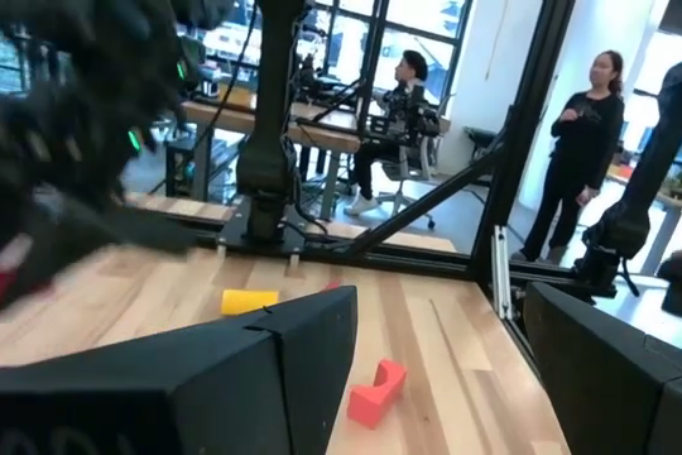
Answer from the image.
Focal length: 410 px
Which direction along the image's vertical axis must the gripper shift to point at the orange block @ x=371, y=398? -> down
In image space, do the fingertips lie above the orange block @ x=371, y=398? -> yes
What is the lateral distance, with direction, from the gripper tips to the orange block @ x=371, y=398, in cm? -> left: 3.9cm
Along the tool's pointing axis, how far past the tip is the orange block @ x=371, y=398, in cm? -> about 19.7cm
